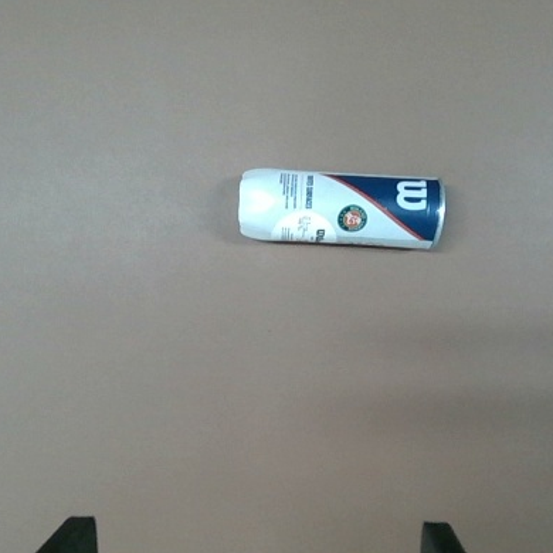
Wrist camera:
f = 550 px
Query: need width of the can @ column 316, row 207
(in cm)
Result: 7
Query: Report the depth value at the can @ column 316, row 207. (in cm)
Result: 56
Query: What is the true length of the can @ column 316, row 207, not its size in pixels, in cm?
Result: 21
